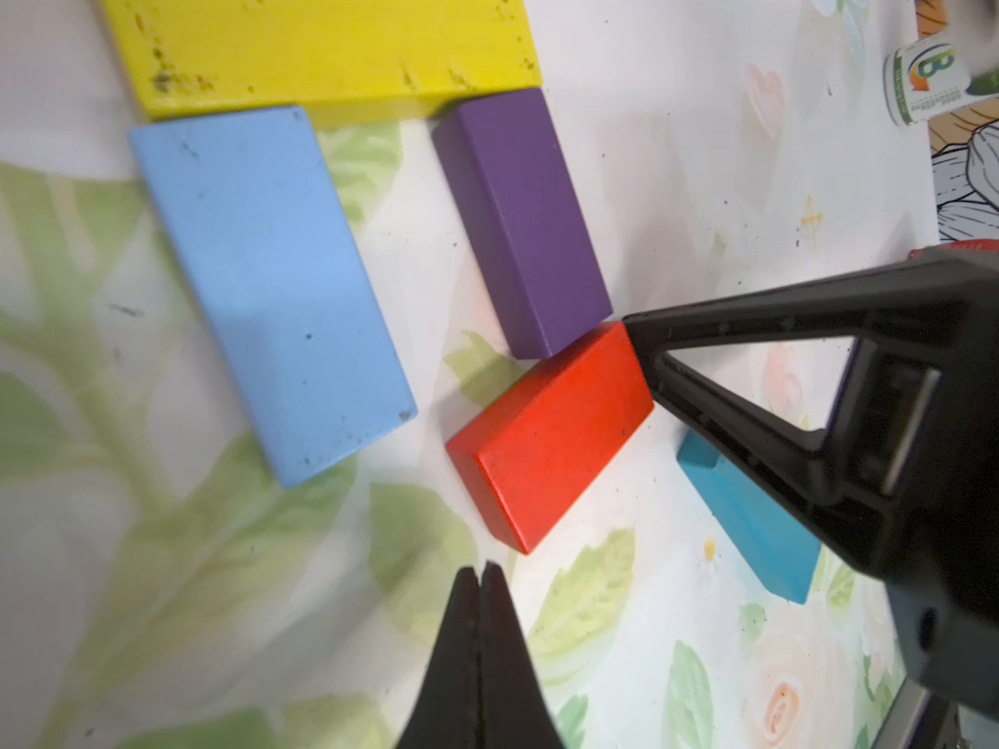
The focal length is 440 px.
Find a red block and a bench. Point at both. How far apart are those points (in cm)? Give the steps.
Red block: at (549, 438), depth ≈ 11.2 cm
Bench: at (721, 200), depth ≈ 18.9 cm
Gap in the image plane ≈ 11.6 cm
Depth gap = 18.9 − 11.2 = 7.7 cm
Straight-line distance = √(gap in the image plane² + depth gap²) = √(11.6² + 7.7²) = 13.9 cm
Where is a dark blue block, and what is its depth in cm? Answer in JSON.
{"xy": [748, 520], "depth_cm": 17.1}
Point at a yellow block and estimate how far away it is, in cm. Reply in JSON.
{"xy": [317, 29], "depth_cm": 8.5}
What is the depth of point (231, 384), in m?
0.088
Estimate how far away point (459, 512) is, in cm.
11.4
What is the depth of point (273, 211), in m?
0.080
